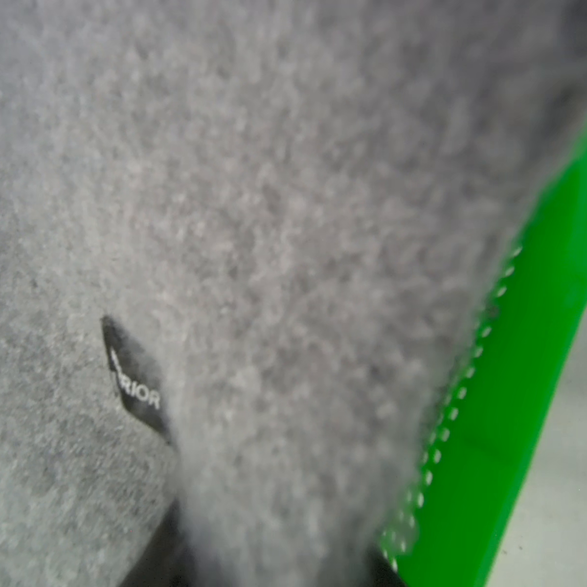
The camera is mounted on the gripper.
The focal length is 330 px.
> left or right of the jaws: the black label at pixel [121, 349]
left
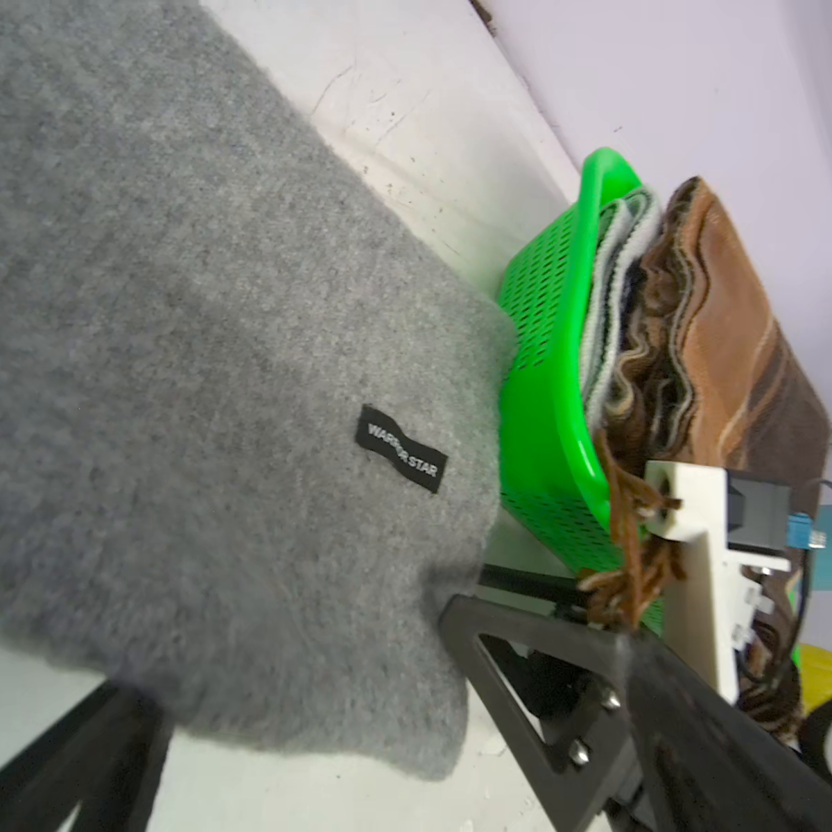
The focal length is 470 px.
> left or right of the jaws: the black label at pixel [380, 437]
left
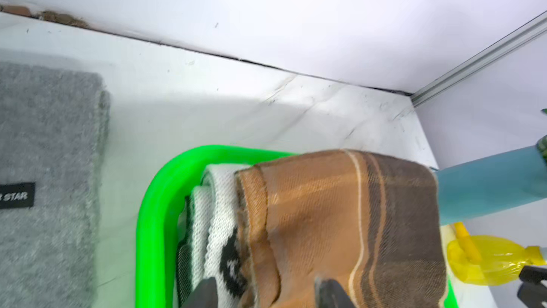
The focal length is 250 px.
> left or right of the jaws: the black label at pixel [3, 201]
left
